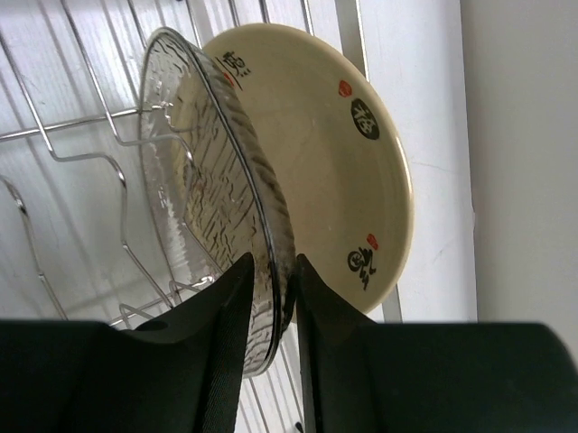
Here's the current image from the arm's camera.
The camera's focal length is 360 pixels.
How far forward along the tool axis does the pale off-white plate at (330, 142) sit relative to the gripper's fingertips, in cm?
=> 4.3
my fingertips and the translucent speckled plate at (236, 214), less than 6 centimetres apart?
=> yep
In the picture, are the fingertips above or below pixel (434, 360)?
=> above
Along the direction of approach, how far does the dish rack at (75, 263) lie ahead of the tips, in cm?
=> 2.9
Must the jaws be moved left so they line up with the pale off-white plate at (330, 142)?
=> nope
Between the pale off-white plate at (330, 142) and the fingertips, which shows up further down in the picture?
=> the fingertips
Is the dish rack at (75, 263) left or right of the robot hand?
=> left
